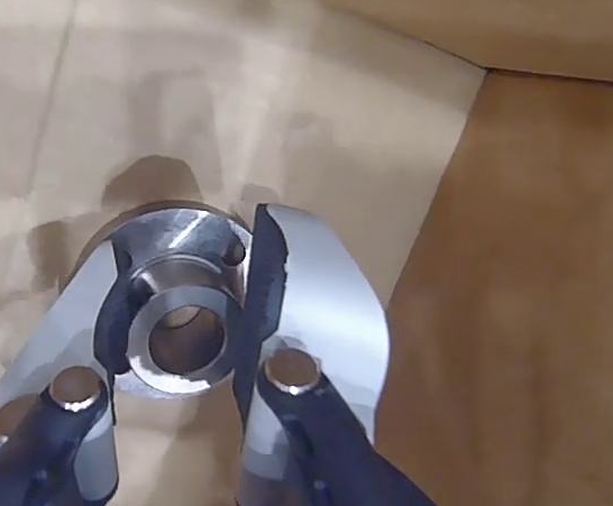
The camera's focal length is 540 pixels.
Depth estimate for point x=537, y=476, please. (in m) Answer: 0.12
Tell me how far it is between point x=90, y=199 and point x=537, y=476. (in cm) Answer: 12
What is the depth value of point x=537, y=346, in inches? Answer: 5
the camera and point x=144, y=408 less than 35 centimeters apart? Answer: Yes
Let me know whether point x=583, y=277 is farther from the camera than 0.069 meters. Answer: Yes
